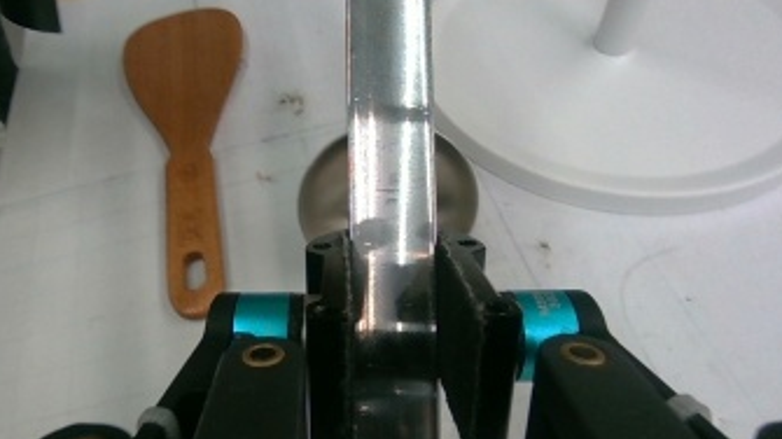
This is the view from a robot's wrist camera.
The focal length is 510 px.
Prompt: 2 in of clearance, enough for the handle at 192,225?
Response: yes

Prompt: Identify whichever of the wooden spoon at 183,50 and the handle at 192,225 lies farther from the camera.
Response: the wooden spoon

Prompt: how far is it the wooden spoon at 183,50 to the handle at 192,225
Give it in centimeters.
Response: 13.8 cm

